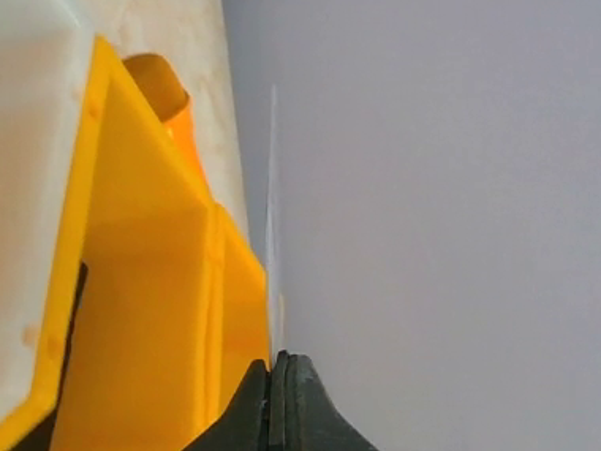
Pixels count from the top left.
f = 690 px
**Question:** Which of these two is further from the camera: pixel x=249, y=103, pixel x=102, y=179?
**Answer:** pixel x=249, y=103

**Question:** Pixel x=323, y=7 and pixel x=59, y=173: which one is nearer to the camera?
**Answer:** pixel x=59, y=173

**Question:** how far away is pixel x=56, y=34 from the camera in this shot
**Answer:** approx. 242 millimetres

